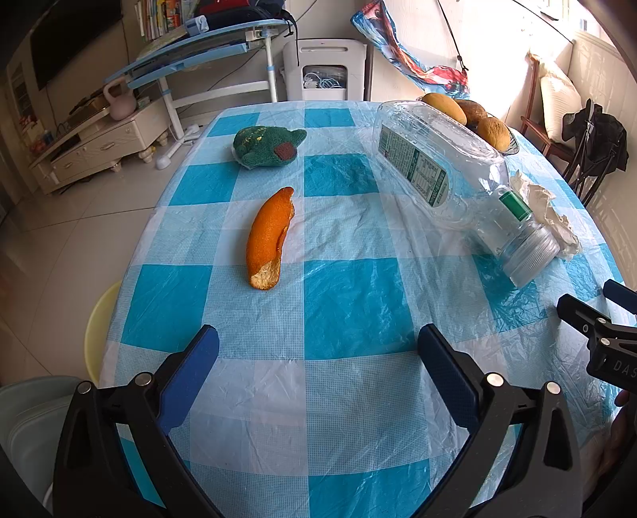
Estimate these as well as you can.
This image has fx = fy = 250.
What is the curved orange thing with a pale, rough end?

It looks like a piece of orange peel, though it could be another curved piece of food.

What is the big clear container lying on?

It is lying on its side on a table covered with a blue and white checked cloth.

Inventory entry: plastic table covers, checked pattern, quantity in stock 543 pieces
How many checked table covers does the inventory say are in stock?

The inventory lists 543 pieces in stock.

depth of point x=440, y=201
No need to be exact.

About 14 centimetres

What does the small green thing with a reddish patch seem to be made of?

It seems to be made of soft, fuzzy fabric, like a plush toy.

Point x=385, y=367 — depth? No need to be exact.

About 10 centimetres

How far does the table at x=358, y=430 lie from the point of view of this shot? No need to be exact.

About 9 centimetres

